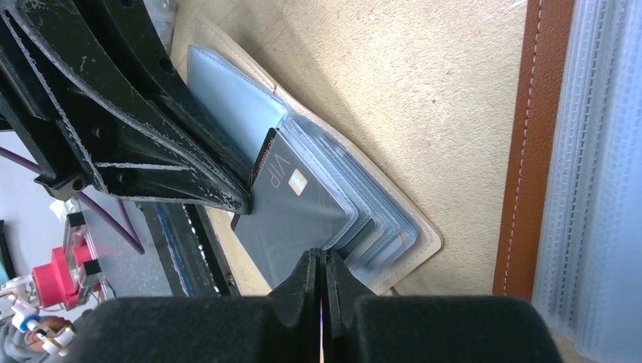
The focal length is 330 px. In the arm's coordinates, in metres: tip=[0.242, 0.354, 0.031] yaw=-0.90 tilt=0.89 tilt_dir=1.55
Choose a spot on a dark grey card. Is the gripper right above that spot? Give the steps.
Dark grey card: pixel (297, 218)
Spot straight below the gripper: (357, 248)
Offset right in the image ≈ -0.016 m
Offset up in the image ≈ 0.019 m
Image right, in the arm's axes = (cos(yaw), sin(yaw)) = (cos(-0.90), sin(-0.90)) = (0.622, -0.783)
Image up, in the arm's axes = (-sin(yaw), cos(yaw)) = (0.783, 0.622)
Move = offset right * image right + offset up * image up = -0.016 * (0.622, -0.783) + 0.019 * (0.783, 0.622) = (0.005, 0.024) m
Goal = tip + move = (0.242, 0.354) + (0.005, 0.024) = (0.247, 0.378) m
Length of the move = sqrt(0.005^2 + 0.024^2) = 0.025 m
Lined up (within 0.02 m)? 0.025 >= 0.02, so no
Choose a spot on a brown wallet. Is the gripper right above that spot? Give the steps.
Brown wallet: pixel (549, 14)
Spot straight below the gripper: (357, 248)
Offset right in the image ≈ 0.073 m
Offset up in the image ≈ 0.092 m
Image right, in the arm's axes = (cos(yaw), sin(yaw)) = (cos(-0.90), sin(-0.90)) = (0.622, -0.783)
Image up, in the arm's axes = (-sin(yaw), cos(yaw)) = (0.783, 0.622)
Move = offset right * image right + offset up * image up = 0.073 * (0.622, -0.783) + 0.092 * (0.783, 0.622) = (0.117, 0.000) m
Goal = tip + move = (0.242, 0.354) + (0.117, 0.000) = (0.359, 0.354) m
Length of the move = sqrt(0.117^2 + 0.000^2) = 0.117 m
Lined up (within 0.02 m)? 0.117 >= 0.02, so no
